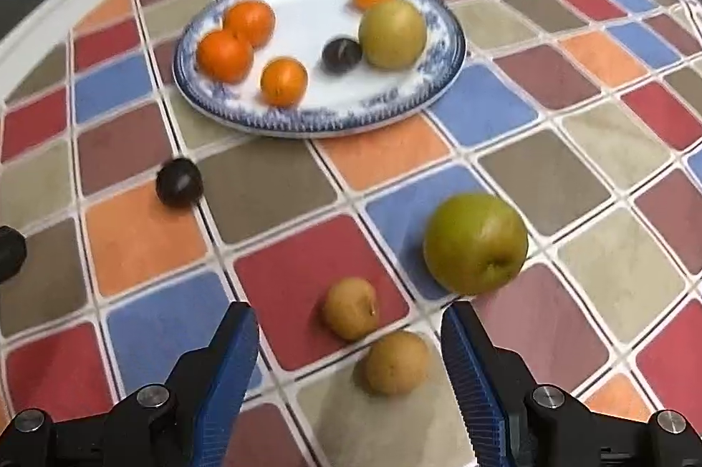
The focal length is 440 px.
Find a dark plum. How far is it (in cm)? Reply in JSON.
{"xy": [179, 182], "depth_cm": 22.3}
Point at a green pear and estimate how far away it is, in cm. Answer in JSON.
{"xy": [476, 243], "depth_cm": 17.9}
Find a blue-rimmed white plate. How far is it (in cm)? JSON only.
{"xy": [444, 59], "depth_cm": 29.3}
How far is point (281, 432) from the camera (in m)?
0.17
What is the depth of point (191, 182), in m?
0.23
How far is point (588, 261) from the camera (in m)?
0.22
